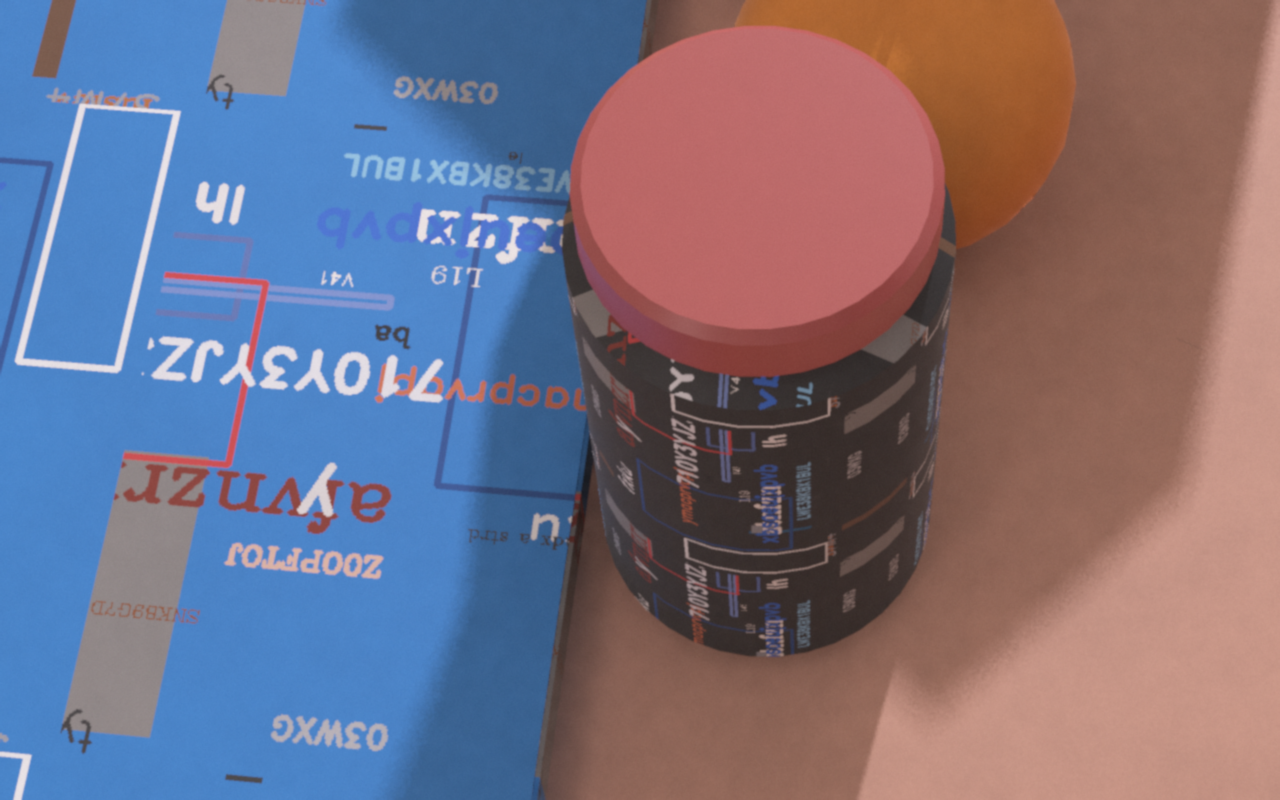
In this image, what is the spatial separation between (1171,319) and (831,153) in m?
0.163

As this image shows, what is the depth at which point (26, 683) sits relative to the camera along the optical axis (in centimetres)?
56.3

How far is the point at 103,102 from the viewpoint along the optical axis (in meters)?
0.628

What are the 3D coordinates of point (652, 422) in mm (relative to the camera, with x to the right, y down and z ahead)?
(2, 4, 484)

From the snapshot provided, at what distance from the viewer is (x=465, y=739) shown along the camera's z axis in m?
0.553

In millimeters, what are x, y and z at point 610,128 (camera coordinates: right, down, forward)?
(-5, -46, 471)

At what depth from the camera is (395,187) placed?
0.613 metres

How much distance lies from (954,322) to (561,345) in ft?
0.287

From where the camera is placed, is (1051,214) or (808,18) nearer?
(808,18)

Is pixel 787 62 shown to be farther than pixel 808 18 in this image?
No

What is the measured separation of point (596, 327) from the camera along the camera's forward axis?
1.557 feet

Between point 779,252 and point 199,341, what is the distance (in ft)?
0.605

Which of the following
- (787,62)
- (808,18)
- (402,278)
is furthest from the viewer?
(402,278)

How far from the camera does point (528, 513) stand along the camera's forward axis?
0.575 metres

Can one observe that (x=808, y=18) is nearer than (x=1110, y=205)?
Yes

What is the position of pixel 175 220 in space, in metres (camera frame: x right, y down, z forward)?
(-0.103, -0.040, 0.613)

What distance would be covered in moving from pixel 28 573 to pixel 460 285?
11.1 cm

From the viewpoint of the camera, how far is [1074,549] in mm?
580

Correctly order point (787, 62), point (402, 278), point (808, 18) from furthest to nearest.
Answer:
point (402, 278), point (808, 18), point (787, 62)

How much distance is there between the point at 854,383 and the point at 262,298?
18.1 centimetres

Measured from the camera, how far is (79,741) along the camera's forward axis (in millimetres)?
557

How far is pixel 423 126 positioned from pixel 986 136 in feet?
0.437

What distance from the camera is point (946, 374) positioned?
0.601 metres
